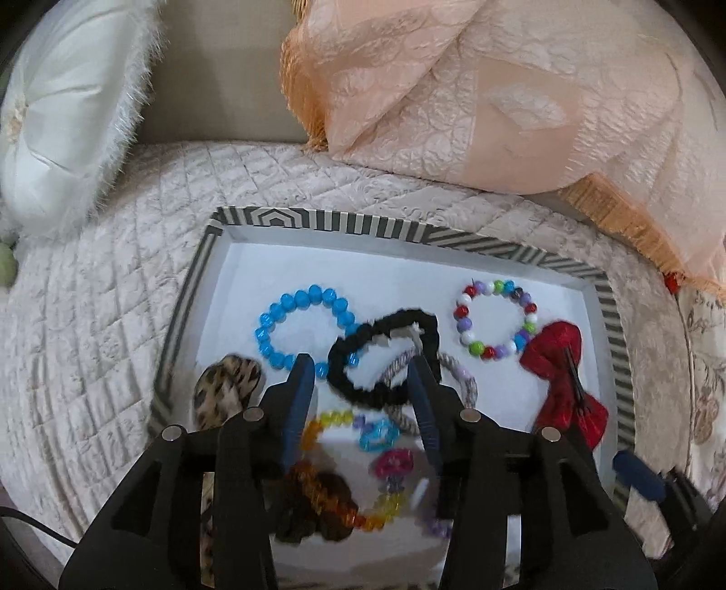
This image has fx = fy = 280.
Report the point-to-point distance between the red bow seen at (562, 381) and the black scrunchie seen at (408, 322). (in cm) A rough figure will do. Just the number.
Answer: 12
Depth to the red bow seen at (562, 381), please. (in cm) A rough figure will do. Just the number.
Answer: 15
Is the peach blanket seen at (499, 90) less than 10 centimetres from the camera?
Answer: no
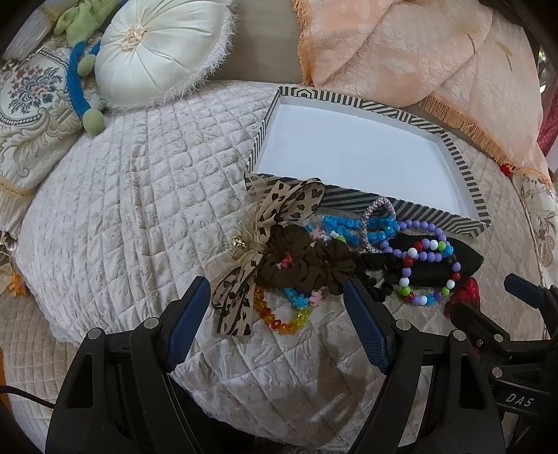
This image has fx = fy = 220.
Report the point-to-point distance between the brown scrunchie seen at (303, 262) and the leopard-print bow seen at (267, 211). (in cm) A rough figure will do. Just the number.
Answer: 5
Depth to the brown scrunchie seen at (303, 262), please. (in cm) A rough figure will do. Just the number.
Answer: 16
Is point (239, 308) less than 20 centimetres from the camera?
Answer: yes
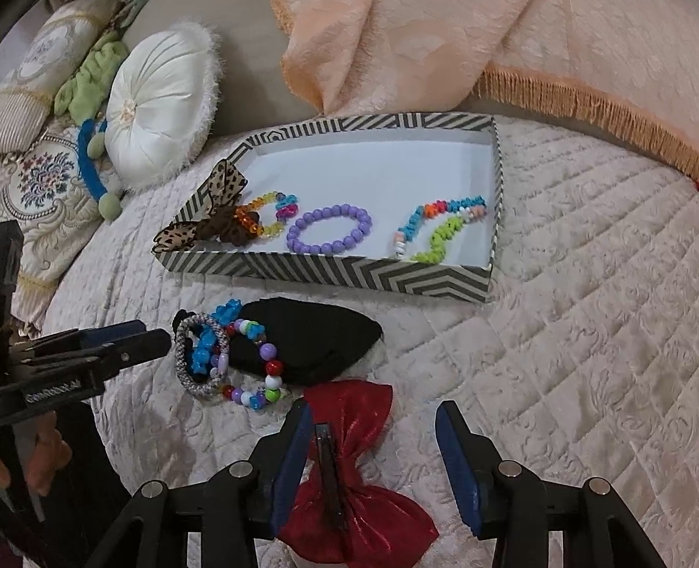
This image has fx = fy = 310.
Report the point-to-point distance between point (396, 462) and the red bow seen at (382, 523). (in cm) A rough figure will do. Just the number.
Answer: 4
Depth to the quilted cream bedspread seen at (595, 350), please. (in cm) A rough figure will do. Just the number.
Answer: 15
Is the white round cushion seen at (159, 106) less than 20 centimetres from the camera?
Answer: no
